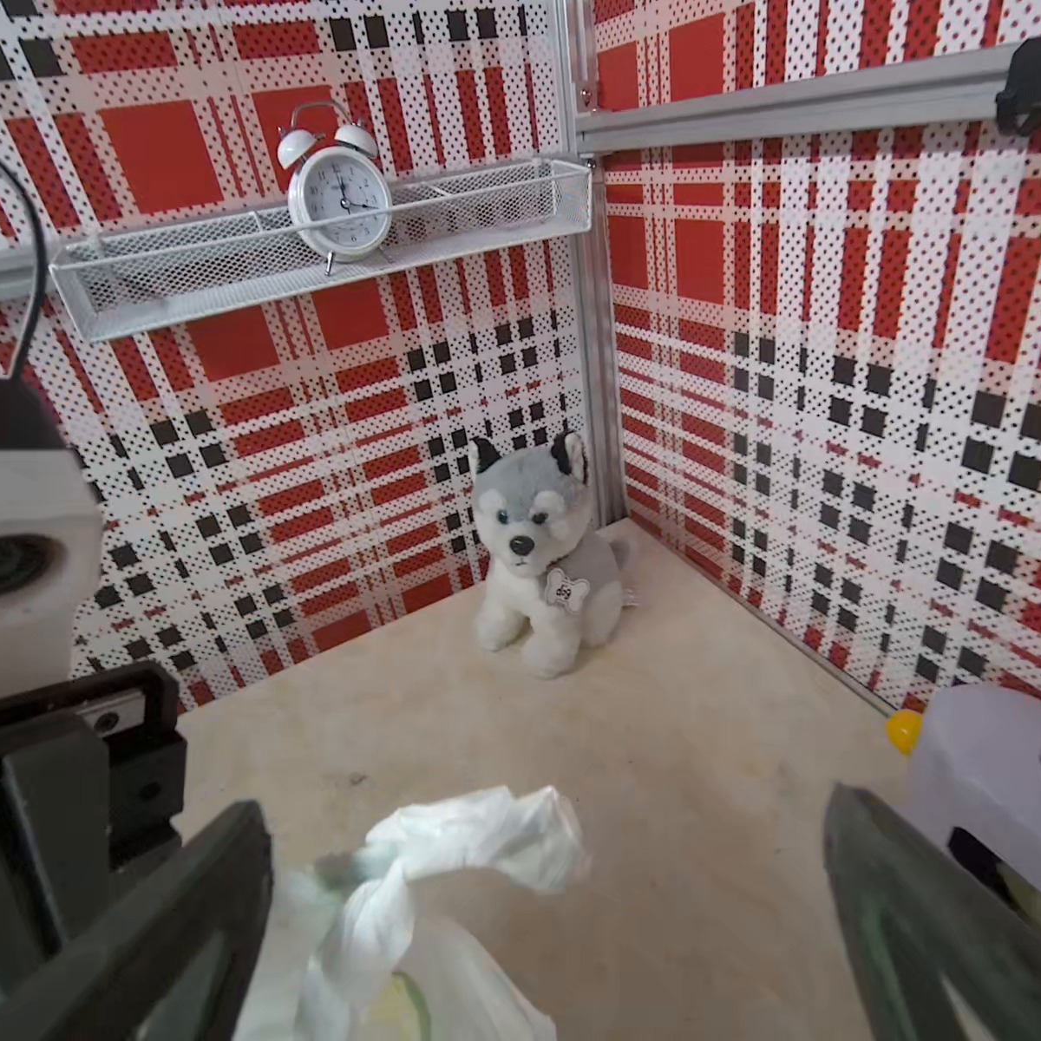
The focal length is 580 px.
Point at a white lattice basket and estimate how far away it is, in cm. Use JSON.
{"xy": [159, 276], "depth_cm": 48.9}
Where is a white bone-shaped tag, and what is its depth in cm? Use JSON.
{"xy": [564, 591], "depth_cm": 57.9}
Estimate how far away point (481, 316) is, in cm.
68.3
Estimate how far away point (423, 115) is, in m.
0.572
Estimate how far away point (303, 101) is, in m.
0.522
